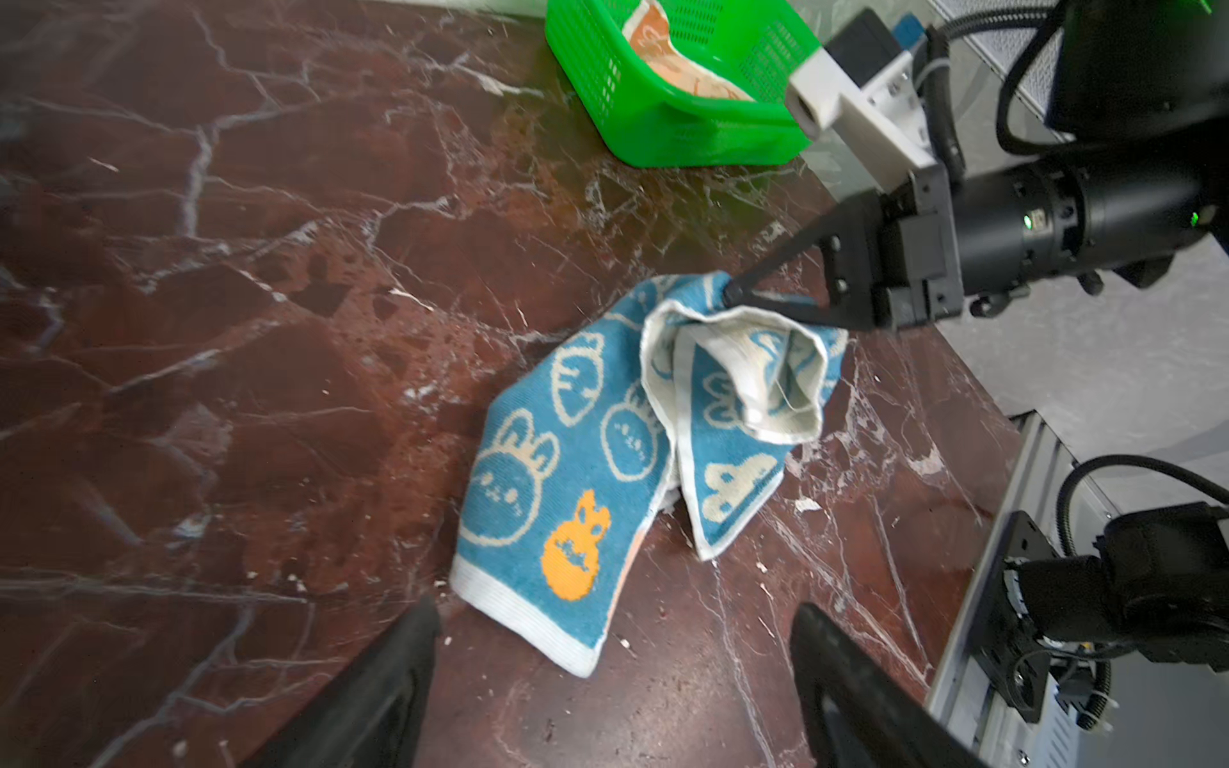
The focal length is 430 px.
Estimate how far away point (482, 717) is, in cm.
21.0
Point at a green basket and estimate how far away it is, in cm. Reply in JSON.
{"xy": [749, 38], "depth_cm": 60.5}
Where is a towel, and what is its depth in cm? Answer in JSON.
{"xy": [672, 404], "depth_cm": 29.4}
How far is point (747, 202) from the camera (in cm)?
51.4
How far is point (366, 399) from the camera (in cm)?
24.7
